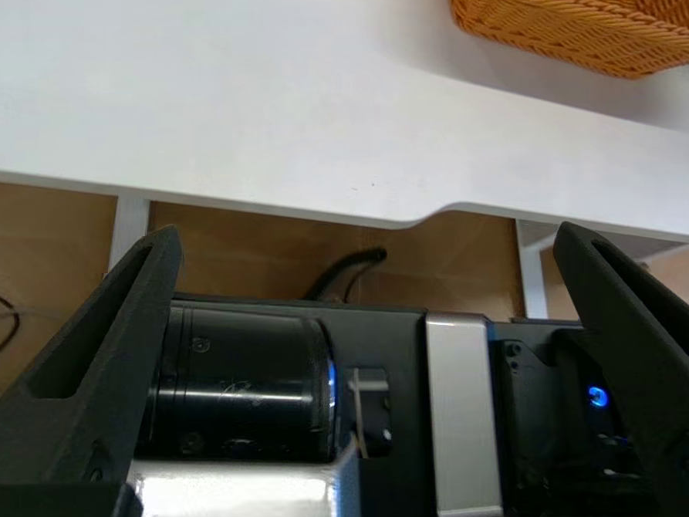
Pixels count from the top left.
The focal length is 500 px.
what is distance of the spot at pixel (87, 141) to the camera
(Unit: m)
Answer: It's 0.315 meters away.
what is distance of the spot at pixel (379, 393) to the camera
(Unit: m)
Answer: It's 0.347 meters away.
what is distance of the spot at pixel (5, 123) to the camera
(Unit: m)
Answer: It's 0.302 meters away.
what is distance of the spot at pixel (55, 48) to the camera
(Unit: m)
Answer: It's 0.325 meters away.
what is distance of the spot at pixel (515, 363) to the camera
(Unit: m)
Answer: It's 0.396 meters away.
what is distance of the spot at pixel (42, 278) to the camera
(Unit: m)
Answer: It's 0.900 meters away.
